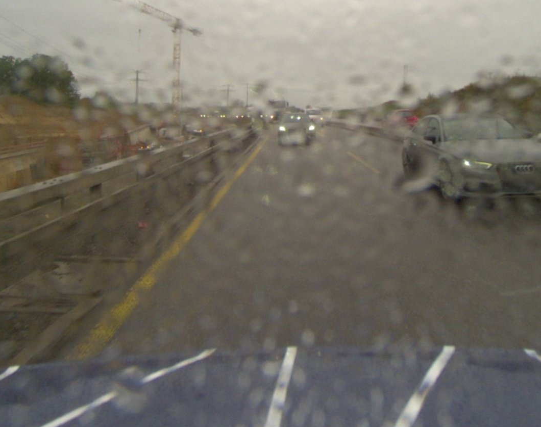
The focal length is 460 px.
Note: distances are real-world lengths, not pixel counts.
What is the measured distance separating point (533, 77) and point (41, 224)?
5191 cm

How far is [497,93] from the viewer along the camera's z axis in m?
41.1

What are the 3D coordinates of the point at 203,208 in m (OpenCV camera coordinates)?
(-1.15, -0.12, 8.41)

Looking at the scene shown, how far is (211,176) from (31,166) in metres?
67.4

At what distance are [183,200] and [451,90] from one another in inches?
2607

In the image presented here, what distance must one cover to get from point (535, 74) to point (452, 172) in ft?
149

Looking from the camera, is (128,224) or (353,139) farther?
(353,139)

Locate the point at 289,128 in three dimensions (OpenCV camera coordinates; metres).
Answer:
(0.95, -3.92, 21.05)

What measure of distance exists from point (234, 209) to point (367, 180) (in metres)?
3.91

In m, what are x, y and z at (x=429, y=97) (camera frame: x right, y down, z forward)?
(24.13, -17.19, 66.86)

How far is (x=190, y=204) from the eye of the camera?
836cm

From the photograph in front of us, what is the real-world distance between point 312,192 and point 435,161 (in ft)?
8.56

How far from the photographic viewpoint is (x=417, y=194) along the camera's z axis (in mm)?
9006

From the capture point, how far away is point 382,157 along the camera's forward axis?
50.8 feet

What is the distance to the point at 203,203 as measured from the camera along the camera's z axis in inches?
335

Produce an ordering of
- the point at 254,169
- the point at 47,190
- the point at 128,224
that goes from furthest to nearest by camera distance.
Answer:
1. the point at 47,190
2. the point at 254,169
3. the point at 128,224

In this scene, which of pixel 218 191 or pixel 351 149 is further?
pixel 351 149

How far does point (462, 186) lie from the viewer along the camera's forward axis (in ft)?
24.5

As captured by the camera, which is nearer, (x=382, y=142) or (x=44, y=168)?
(x=382, y=142)

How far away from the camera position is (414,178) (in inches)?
365

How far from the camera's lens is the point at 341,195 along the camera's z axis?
9.09 metres

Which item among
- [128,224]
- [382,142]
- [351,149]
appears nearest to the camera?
[128,224]

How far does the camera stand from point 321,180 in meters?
11.0
